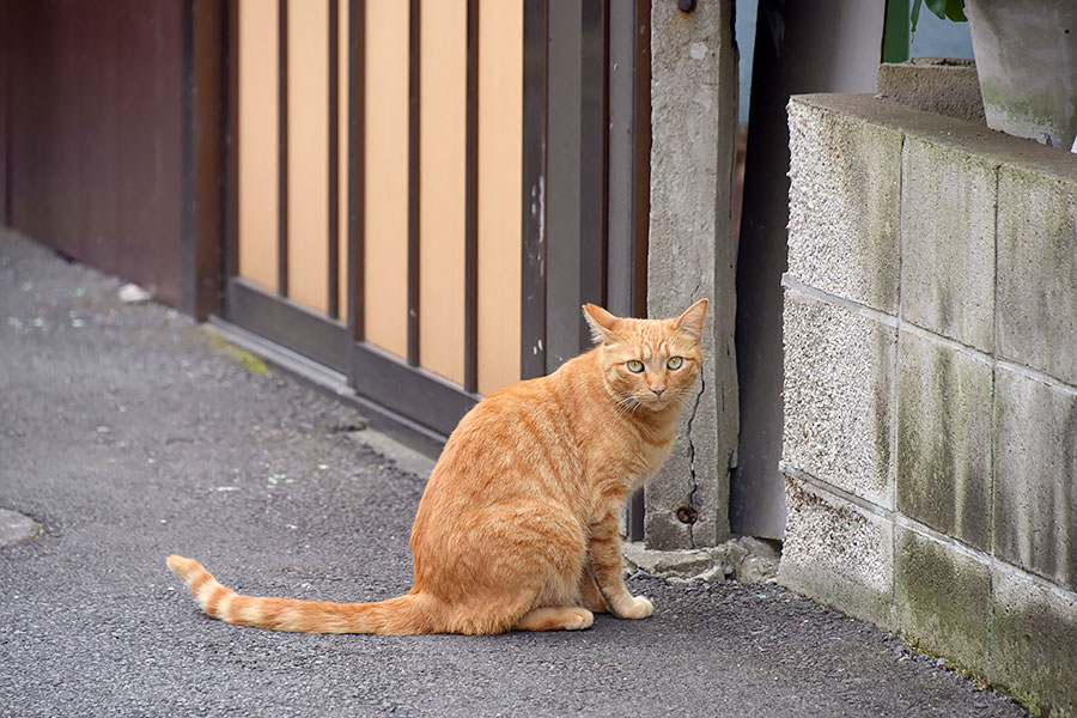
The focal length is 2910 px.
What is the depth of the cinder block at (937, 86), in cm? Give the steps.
Edge pixels: (876, 87), (980, 90)
Physical size ≈ 28.8 cm
Size in pixels = √((980 - 876)² + (90 - 87)²) = 104 px
Distance = focal length · physical size / size in pixels = 2910 · 28.8 / 104 = 805.8 cm
